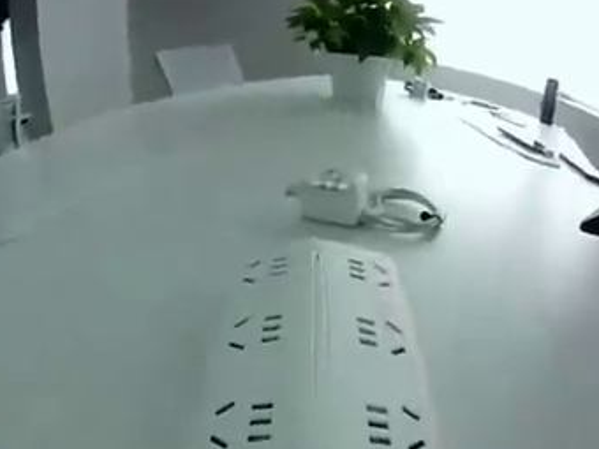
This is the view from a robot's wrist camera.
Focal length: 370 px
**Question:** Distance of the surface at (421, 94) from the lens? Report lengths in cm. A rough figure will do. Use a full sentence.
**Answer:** The surface at (421, 94) lies at roughly 116 centimeters from the camera.

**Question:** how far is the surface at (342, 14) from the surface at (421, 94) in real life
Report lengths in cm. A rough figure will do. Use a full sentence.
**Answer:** The segment joining the surface at (421, 94) and the surface at (342, 14) has a length of 49 centimeters.

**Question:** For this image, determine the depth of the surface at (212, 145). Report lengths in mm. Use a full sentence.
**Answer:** The distance between the lens and the surface at (212, 145) is 512 millimeters.

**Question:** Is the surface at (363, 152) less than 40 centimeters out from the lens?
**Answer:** No

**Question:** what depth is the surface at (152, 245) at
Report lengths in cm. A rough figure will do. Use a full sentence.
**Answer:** Seen from the camera, the surface at (152, 245) lies at a depth of 27 centimeters.

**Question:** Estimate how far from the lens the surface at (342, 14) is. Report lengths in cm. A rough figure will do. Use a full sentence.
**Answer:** Looking through the camera, the surface at (342, 14) is about 78 centimeters away.

